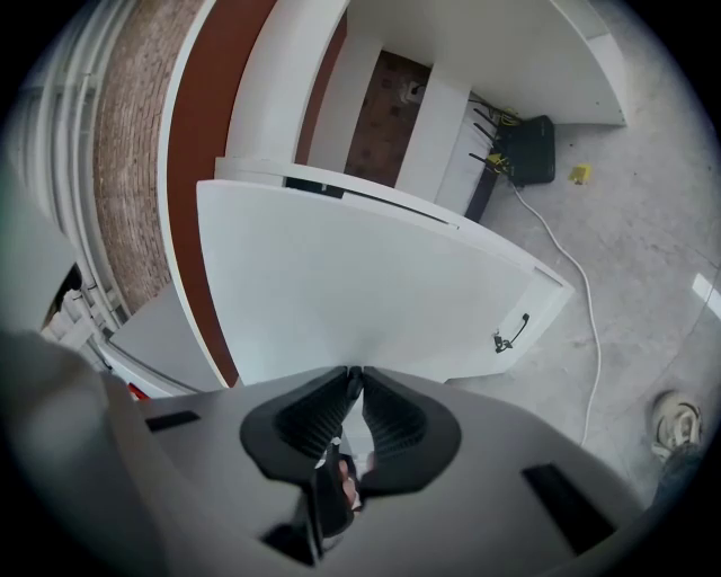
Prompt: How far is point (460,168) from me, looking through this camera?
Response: 19.5 in

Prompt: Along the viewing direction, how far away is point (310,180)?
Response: 5.5 in

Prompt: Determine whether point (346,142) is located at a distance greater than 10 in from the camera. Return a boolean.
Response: true

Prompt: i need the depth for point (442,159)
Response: 18.0 in

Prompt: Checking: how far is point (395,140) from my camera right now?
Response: 19.7 in

